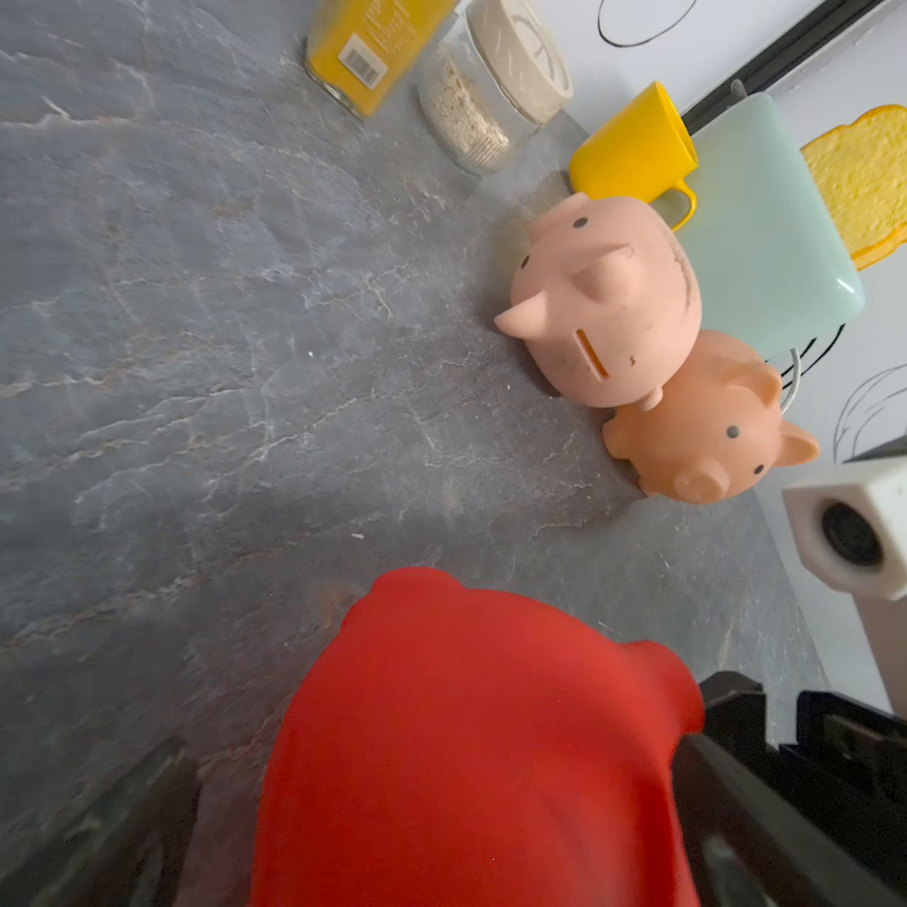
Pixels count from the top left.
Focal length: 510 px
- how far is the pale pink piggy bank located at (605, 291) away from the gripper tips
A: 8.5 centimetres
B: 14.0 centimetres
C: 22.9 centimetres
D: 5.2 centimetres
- C
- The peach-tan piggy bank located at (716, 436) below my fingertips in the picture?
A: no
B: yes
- A
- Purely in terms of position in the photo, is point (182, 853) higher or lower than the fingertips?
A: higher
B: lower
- B
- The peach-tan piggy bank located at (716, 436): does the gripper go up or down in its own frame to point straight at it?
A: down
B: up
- A
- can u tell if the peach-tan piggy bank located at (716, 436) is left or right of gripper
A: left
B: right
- B
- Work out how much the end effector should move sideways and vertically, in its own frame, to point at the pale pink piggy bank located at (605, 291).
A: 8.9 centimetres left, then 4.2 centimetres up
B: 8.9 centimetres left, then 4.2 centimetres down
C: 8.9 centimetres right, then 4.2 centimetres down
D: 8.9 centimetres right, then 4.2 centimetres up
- D
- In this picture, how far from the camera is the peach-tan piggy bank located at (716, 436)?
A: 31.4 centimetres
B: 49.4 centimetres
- A
